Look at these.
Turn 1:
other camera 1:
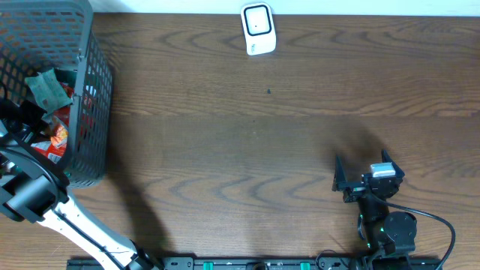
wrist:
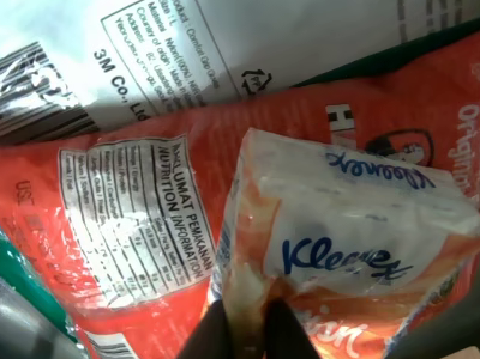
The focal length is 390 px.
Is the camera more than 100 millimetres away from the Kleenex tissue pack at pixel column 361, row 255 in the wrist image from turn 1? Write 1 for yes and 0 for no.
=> 0
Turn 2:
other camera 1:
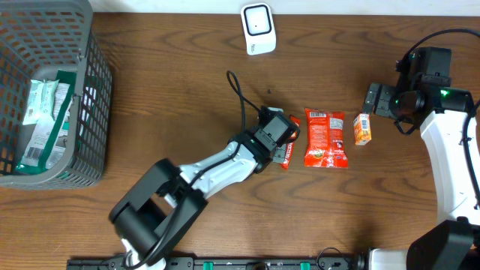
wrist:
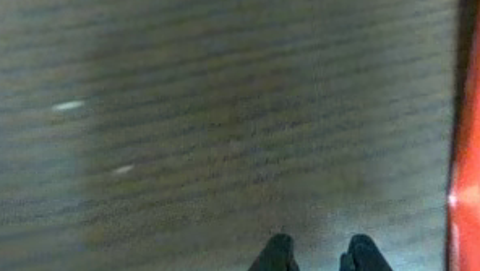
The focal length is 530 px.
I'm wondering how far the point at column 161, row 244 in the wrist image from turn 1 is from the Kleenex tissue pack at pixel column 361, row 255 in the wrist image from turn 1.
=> ~45 millimetres.
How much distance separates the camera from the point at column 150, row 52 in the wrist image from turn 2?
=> ~117 millimetres.
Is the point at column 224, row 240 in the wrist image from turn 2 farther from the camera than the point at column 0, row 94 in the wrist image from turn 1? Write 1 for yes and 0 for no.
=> 1
